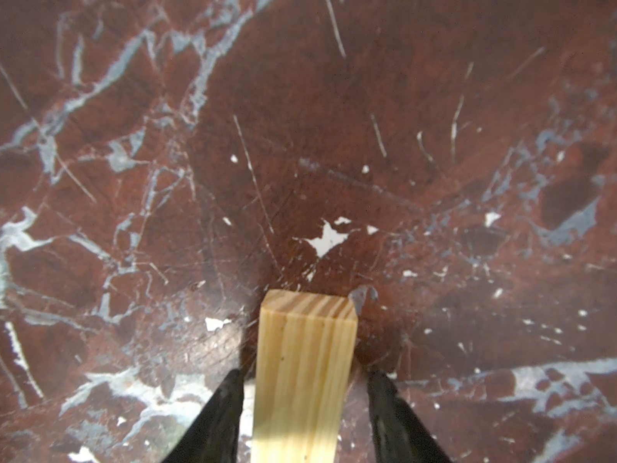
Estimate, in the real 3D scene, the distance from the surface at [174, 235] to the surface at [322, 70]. Roughly 6.7cm in a straight line.
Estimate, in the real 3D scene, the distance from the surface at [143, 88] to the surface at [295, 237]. Roughly 6.1cm in a straight line.
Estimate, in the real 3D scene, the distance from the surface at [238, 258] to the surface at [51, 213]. Roughly 6.4cm in a straight line.
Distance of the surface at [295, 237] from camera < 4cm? no
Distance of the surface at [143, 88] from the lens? Maybe 7.6cm.
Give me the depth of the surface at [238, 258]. Estimated at 8.8cm.
